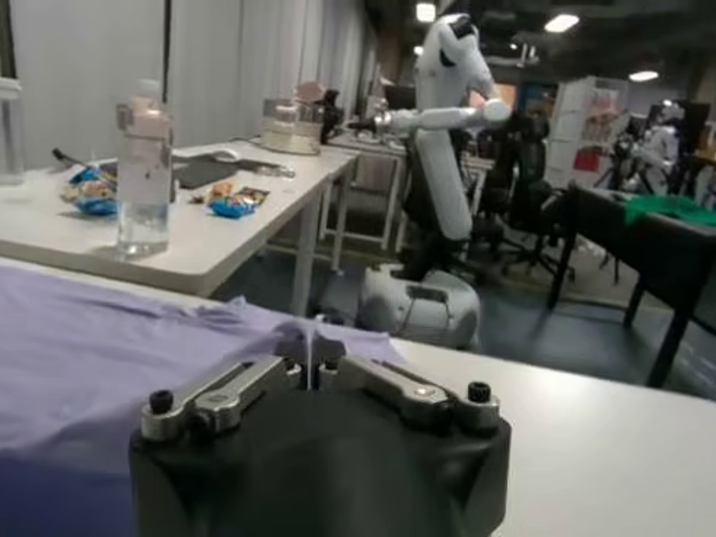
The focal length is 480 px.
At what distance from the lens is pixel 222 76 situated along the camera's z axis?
3687 millimetres

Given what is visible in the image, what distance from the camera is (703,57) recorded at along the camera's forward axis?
5888 mm

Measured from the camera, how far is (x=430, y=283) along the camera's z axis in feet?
7.786

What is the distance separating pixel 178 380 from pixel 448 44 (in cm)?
183.3

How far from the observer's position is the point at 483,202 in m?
3.768

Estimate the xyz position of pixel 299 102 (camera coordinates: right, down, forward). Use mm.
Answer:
(-265, -743, 2164)

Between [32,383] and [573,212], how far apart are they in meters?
2.867

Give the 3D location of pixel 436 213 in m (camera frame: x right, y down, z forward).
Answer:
(0.345, -0.242, 2.184)

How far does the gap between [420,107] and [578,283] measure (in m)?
2.200

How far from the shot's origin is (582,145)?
486.1 centimetres

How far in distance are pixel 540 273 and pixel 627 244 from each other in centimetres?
154.6

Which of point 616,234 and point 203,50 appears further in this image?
point 203,50

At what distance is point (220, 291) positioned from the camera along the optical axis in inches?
99.68

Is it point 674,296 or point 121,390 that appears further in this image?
point 674,296

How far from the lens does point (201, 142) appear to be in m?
3.561

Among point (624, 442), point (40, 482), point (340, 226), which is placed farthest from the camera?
point (340, 226)

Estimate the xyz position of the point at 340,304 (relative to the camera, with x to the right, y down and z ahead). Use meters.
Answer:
(-0.100, 0.196, 2.650)

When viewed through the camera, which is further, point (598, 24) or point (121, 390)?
point (598, 24)

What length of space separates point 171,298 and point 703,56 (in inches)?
284.68

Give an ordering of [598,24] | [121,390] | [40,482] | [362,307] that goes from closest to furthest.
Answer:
[40,482]
[121,390]
[362,307]
[598,24]

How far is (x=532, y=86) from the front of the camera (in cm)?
631.3

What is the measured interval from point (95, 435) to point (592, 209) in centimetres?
269.3

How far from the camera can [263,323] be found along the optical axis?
1.672 feet
